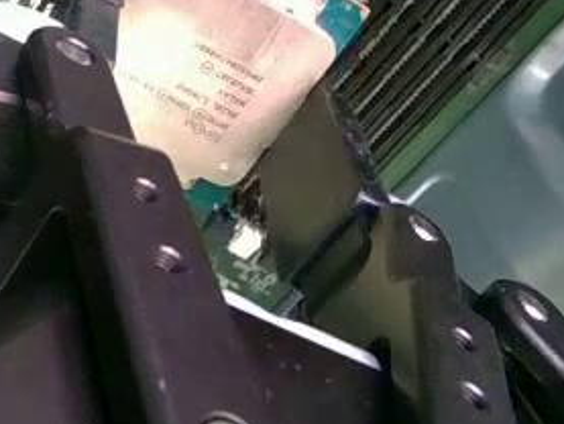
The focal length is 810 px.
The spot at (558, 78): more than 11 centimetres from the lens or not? Yes
